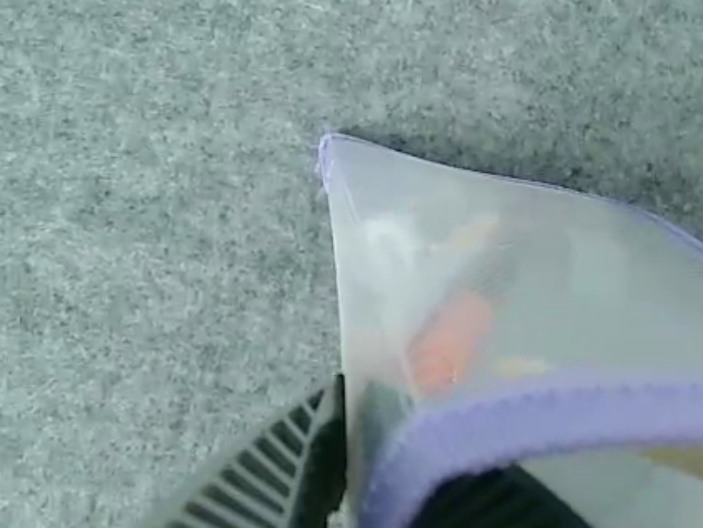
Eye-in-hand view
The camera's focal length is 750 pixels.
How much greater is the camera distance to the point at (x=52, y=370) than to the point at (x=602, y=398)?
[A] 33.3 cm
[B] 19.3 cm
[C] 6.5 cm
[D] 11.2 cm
B
